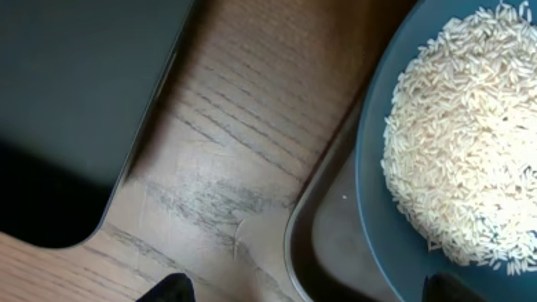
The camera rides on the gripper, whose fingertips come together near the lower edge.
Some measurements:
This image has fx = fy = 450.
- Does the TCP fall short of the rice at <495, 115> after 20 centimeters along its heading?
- No.
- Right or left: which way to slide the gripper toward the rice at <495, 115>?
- Right.
